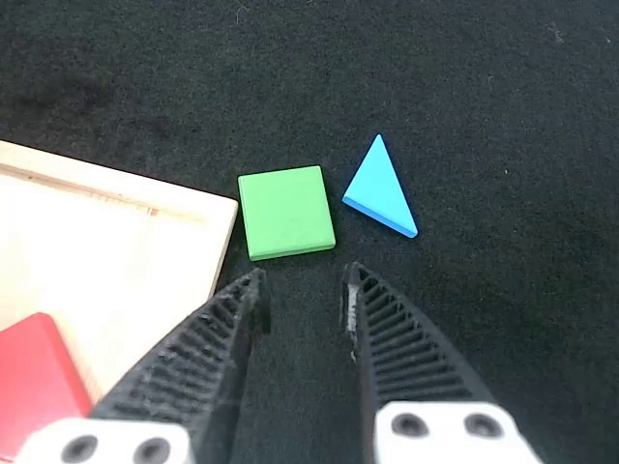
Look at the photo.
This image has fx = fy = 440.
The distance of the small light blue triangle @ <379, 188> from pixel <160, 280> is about 9.8 cm.
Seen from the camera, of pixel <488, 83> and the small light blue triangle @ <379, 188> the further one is pixel <488, 83>.
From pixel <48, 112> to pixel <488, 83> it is 20.6 cm.
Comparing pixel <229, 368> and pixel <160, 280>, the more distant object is pixel <160, 280>.
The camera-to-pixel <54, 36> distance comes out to 21.1 cm.
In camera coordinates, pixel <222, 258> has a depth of 18.1 cm.
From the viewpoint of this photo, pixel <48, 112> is 19.8 cm away.
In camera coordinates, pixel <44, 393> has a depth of 15.8 cm.
